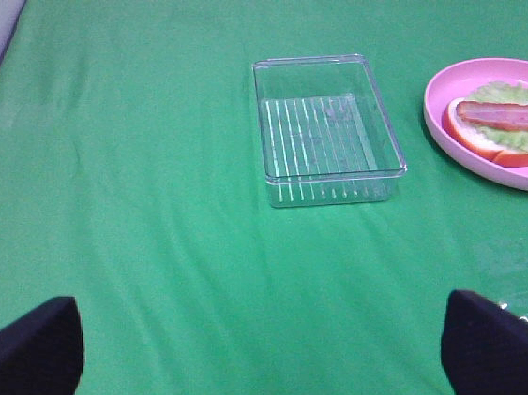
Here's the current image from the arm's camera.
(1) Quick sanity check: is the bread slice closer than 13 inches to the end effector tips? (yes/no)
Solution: No
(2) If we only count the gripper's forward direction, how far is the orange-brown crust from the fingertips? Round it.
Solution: 14 inches
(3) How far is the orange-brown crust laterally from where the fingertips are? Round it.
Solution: 10 inches to the right
